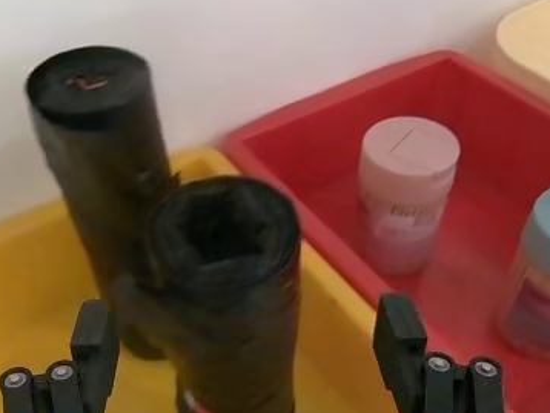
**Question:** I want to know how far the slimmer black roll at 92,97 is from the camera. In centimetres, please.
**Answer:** about 22.0 centimetres

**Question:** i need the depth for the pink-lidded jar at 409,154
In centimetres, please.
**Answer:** about 31.7 centimetres

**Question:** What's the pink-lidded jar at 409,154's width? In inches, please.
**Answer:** about 1.8 inches

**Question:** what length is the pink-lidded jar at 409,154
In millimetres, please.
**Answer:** about 90 millimetres

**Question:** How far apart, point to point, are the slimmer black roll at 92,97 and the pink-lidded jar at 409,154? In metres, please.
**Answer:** about 0.174 metres

